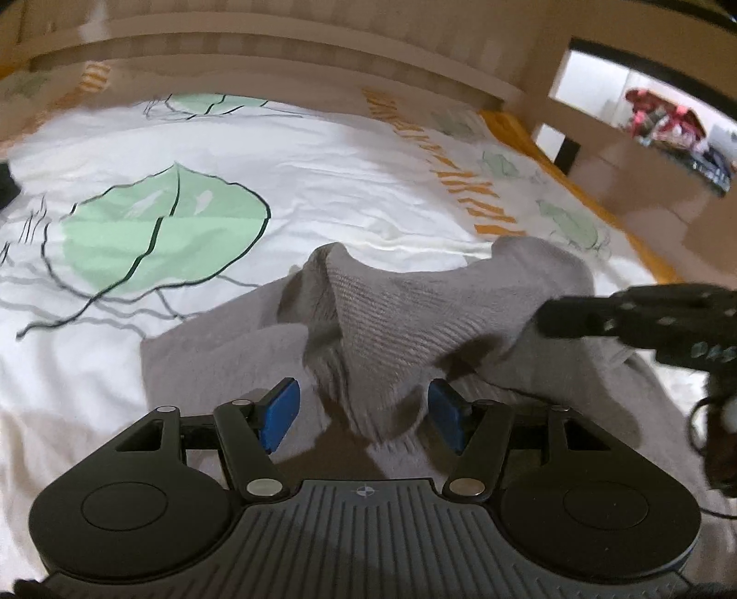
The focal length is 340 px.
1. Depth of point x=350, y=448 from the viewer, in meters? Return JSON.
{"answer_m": 0.147}
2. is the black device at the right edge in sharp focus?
No, it looks blurry, especially toward the edge of the frame.
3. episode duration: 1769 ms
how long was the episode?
1769 ms
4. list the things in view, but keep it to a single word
Bedding
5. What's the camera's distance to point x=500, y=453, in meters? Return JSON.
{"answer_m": 0.071}
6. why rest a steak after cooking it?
So it keeps more of its juices
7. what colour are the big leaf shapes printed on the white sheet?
The leaf shapes are light green.
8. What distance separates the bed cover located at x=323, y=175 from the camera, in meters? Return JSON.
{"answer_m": 0.415}
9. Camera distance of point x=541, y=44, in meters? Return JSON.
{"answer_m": 0.834}
